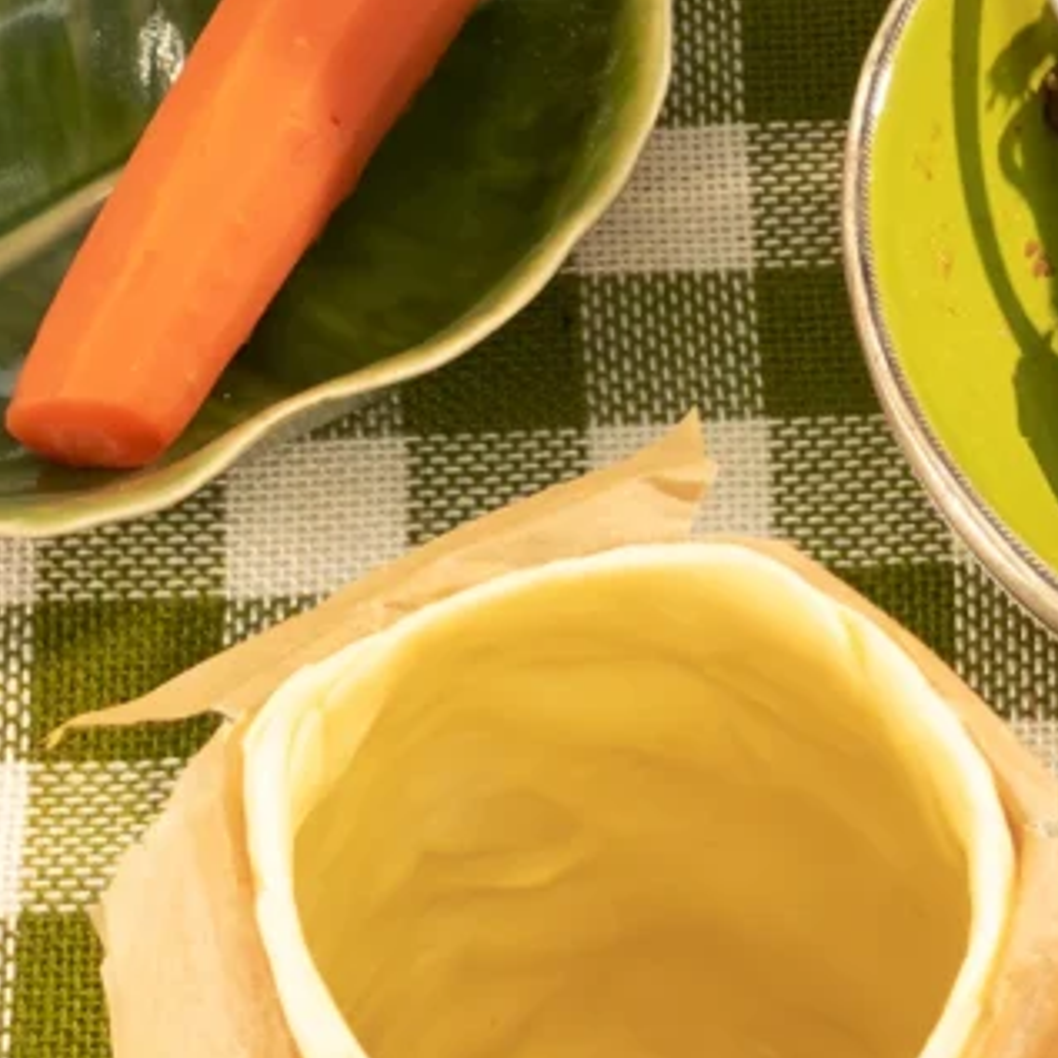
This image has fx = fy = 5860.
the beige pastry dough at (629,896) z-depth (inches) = 26.2
